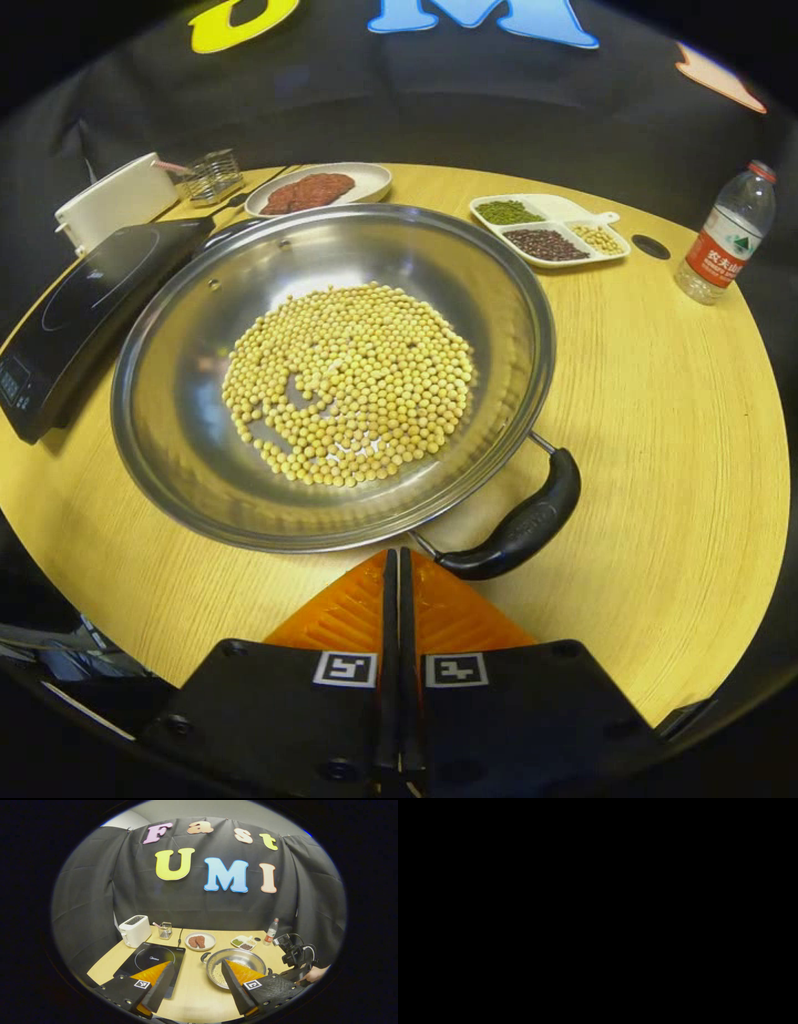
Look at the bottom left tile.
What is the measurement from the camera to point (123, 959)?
40.6 cm

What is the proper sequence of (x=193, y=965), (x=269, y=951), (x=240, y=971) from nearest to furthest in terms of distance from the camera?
(x=240, y=971) → (x=193, y=965) → (x=269, y=951)

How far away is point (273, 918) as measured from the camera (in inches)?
34.15

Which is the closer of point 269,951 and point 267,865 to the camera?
point 269,951

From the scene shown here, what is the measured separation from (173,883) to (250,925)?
86.4cm

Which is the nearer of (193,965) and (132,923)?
(193,965)

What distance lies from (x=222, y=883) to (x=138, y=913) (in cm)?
86.6

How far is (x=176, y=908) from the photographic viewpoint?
0.860 m

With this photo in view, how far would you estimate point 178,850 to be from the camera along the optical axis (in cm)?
69.3

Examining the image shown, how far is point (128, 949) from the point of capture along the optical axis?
0.507 m

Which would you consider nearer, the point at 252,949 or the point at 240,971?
the point at 240,971

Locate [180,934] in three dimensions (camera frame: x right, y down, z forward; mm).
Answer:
(-159, 193, 805)

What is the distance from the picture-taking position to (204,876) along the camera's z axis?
77.1cm

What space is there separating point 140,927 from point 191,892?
512mm

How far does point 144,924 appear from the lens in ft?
2.100

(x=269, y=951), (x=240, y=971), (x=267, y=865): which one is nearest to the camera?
(x=240, y=971)

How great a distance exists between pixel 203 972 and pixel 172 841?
1.154 m

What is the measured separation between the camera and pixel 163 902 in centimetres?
84.5

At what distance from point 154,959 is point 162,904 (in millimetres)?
572

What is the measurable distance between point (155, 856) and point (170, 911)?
2.013 feet

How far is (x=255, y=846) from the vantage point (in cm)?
64.3

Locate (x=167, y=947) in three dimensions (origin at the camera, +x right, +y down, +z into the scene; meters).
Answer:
(-0.187, 0.226, 0.542)

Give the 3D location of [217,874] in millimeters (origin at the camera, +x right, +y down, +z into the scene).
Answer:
(156, -379, 759)
